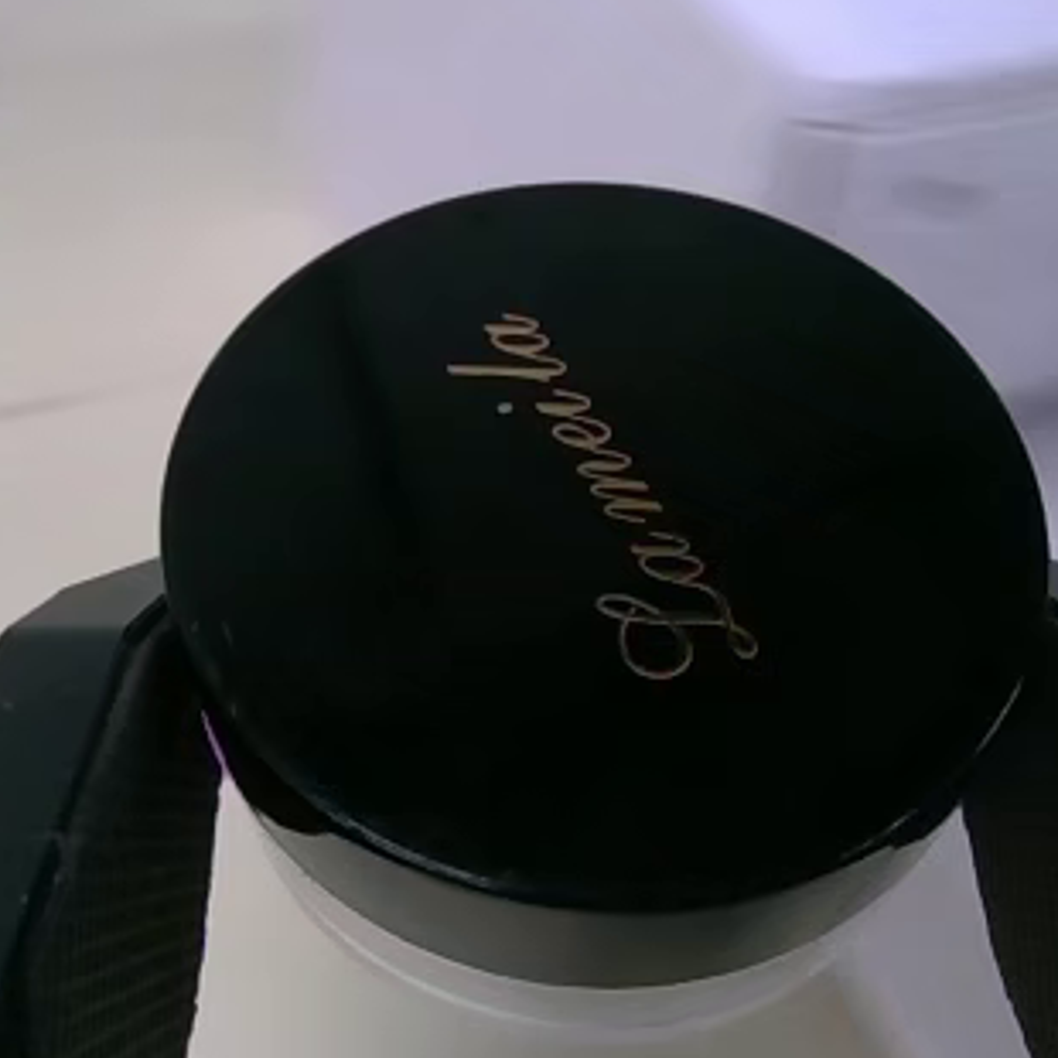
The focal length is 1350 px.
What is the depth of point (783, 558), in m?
0.077
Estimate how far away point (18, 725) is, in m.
0.070
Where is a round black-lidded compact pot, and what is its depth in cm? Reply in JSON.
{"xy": [602, 537], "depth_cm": 7.8}
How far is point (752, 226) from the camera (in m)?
0.093
